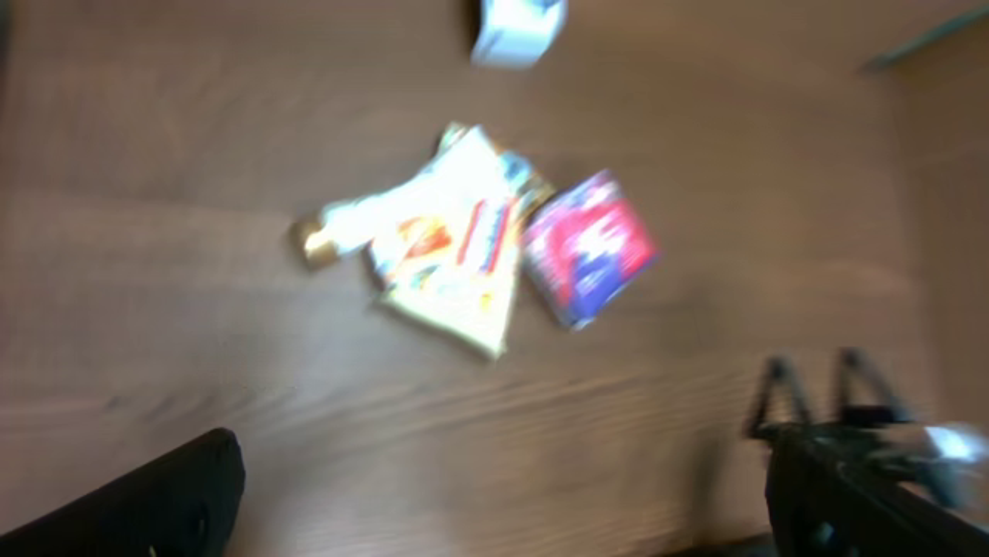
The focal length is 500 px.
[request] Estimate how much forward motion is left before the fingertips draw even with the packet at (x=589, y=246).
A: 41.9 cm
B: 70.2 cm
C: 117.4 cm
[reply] A
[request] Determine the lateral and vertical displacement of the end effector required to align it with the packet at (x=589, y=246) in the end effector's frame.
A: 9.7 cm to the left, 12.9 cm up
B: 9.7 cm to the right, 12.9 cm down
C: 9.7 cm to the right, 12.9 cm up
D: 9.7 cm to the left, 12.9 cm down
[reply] B
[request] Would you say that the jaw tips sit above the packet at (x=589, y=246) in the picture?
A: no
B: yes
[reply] A
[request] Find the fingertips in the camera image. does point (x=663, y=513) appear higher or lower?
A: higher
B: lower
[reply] B
